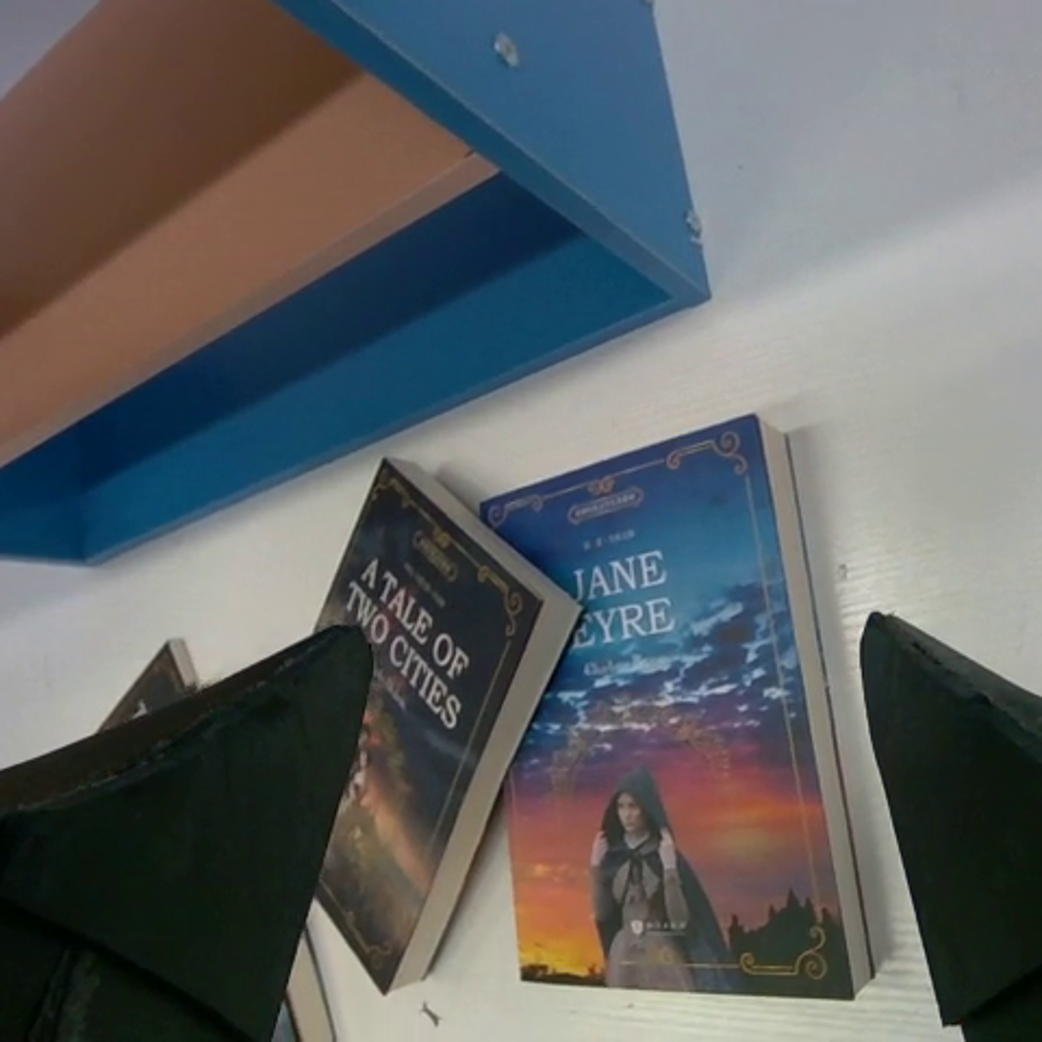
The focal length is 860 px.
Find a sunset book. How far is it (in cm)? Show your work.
Position in the image: (678, 830)
Endpoints: (620, 457), (699, 990)
Size in pixels = √((699 - 620)² + (990 - 457)²) = 539 px
True size ≈ 19.9 cm
Distance = focal length × true size / size in pixels = 860 × 19.9 / 539 = 31.8 cm
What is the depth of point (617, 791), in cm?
32.9
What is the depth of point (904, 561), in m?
0.310
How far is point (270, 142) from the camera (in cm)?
32.1
